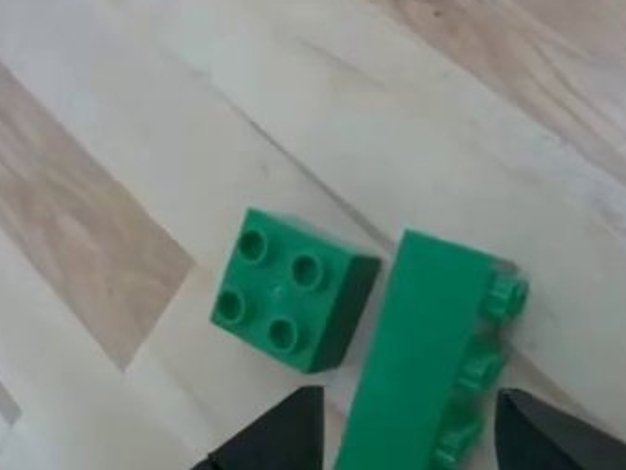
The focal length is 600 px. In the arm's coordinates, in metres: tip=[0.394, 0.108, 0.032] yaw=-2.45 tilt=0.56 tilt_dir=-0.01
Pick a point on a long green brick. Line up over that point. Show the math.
Long green brick: pixel (422, 417)
Spot straight below the gripper: (433, 400)
Error right in the image ~ -0.002 m
Error up in the image ~ -0.004 m
Image right, in the arm's axes = (cos(yaw), sin(yaw)) = (cos(-2.45), sin(-2.45)) = (-0.770, -0.638)
Image up, in the arm's axes = (-sin(yaw), cos(yaw)) = (0.638, -0.770)
Move = error right * image right + error up * image up = -0.002 * (-0.770, -0.638) + (-0.004) * (0.638, -0.770) = (-0.001, 0.004) m
Target = tip + move = (0.394, 0.108) + (-0.001, 0.004) = (0.393, 0.112) m
Length of the move = sqrt((-0.001)**2 + 0.004**2) = 0.004 m
Lined up before the move (within 0.02 m)? 0.004 < 0.02, so yes
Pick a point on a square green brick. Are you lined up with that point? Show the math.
Square green brick: pixel (291, 292)
Spot straight below the gripper: (433, 400)
Error right in the image ~ -0.039 m
Error up in the image ~ 0.022 m
Image right, in the arm's axes = (cos(yaw), sin(yaw)) = (cos(-2.45), sin(-2.45)) = (-0.770, -0.638)
Image up, in the arm's axes = (-sin(yaw), cos(yaw)) = (0.638, -0.770)
Move = error right * image right + error up * image up = -0.039 * (-0.770, -0.638) + 0.022 * (0.638, -0.770) = (0.044, 0.008) m
Target = tip + move = (0.394, 0.108) + (0.044, 0.008) = (0.438, 0.116) m
Length of the move = sqrt(0.044**2 + 0.008**2) = 0.045 m
Lined up (within 0.02 m)? 0.045 >= 0.02, so no
